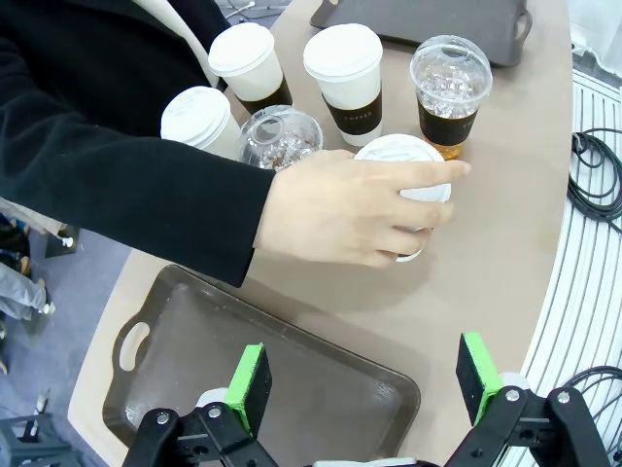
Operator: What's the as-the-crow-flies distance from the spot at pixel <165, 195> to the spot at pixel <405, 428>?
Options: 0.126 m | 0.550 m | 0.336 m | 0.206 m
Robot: 0.336 m
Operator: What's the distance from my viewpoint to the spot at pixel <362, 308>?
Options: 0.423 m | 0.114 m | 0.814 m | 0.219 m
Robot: 0.423 m
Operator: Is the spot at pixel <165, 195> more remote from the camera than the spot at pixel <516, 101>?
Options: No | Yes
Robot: No
